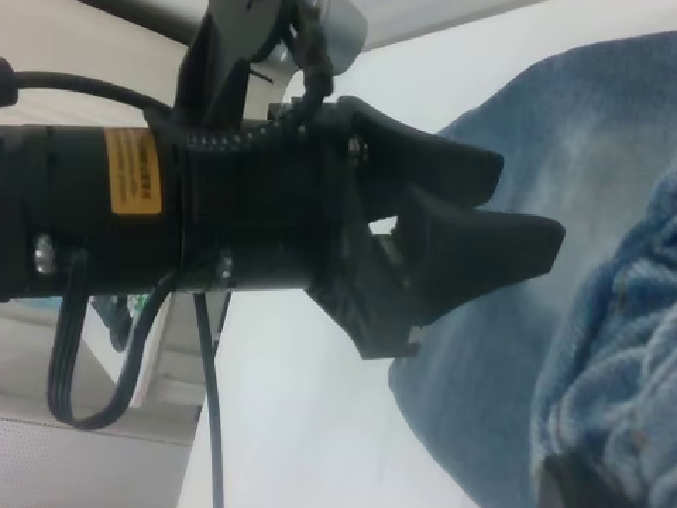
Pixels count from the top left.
1. What's the length of the vector from the point at (174,16) to the point at (521,62) in cm?
Around 53 centimetres
2. What is the direct line distance between the point at (175,464) and the point at (360,404) in cm?
Around 253 centimetres
3. Tell me the distance between the point at (27,419) and the point at (95,487). Answer in cm.
Around 33 centimetres
